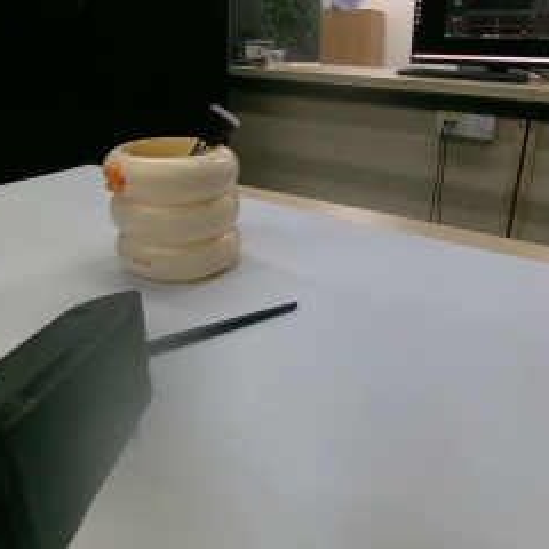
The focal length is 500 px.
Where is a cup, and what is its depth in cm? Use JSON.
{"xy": [172, 211], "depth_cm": 36.7}
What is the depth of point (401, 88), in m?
1.179
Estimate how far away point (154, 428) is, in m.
0.251
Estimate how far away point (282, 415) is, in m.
0.264
